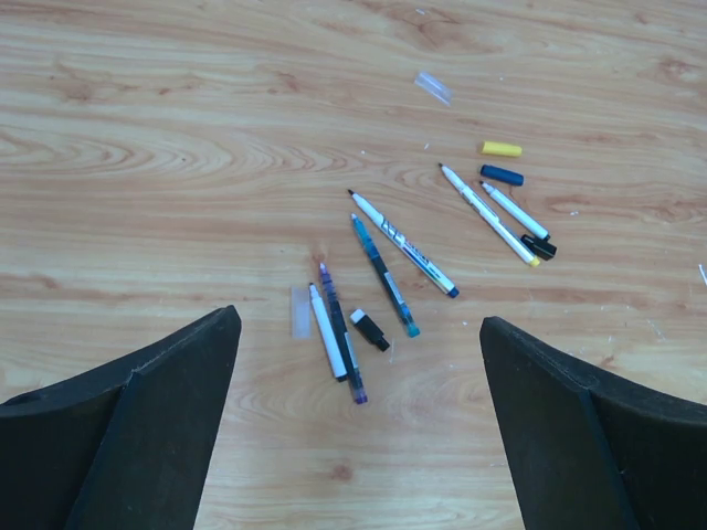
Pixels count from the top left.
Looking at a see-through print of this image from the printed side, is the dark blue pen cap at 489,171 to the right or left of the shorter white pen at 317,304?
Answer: Right
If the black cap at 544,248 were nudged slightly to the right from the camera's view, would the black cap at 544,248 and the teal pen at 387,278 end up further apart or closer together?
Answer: Further apart
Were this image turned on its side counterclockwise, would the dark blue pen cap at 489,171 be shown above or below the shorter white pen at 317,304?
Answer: Above
